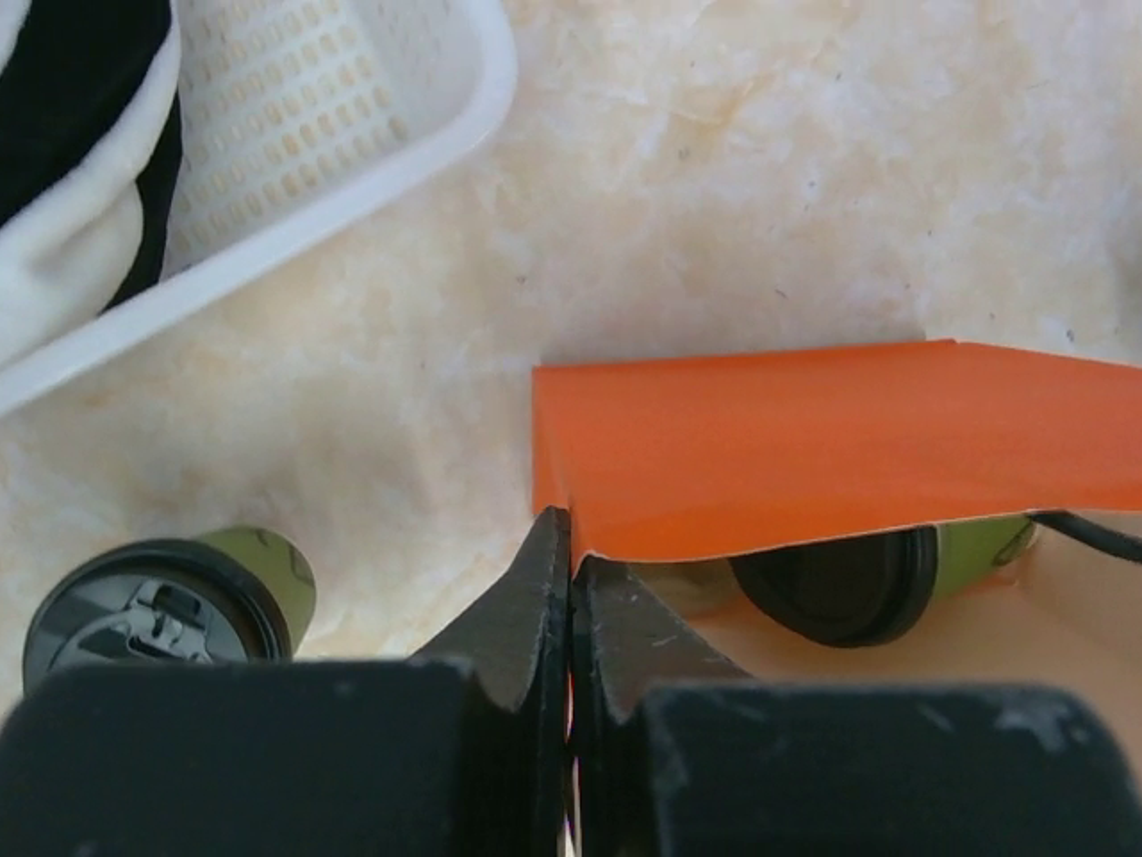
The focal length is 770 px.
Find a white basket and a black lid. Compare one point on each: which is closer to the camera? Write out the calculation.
White basket: pixel (347, 93), depth ≈ 35.8 cm
Black lid: pixel (846, 588), depth ≈ 28.2 cm
Depths: 28.2 < 35.8
Closer to the camera: black lid
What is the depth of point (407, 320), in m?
0.374
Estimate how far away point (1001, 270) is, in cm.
39.4
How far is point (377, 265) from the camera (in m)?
0.371
